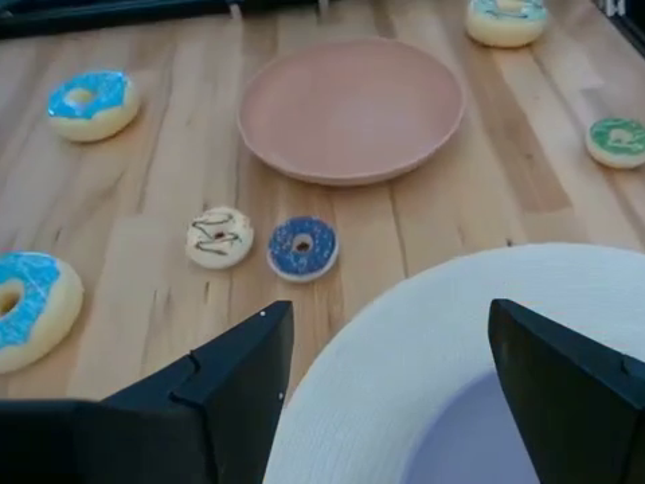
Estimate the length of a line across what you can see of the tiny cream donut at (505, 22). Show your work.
Actual span ≈ 7.6 cm
Edge pixels: (466, 23), (544, 23)
Span in the image = 544 - 466 = 78 px
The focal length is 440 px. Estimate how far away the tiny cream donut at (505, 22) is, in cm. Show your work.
Distance = focal length * actual span / span in the image = 440 * 7.6 / 78 = 42.9 cm
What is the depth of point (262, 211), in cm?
33.6
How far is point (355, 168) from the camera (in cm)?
34.7
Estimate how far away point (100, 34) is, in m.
0.517
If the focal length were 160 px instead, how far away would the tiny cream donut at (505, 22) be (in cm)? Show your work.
Distance = focal length * actual span / span in the image = 160 * 7.6 / 78 = 15.6 cm
